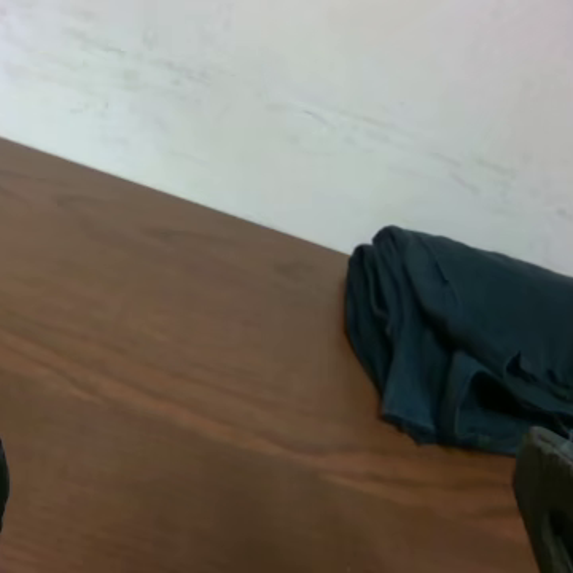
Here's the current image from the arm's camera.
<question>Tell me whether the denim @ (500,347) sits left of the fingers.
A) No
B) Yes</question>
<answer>A</answer>
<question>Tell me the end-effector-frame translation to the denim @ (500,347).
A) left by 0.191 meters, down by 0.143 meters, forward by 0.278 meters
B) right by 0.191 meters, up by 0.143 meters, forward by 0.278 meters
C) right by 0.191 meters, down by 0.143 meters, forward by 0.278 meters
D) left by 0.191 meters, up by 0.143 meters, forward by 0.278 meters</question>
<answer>C</answer>
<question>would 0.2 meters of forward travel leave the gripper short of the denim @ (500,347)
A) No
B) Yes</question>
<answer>B</answer>
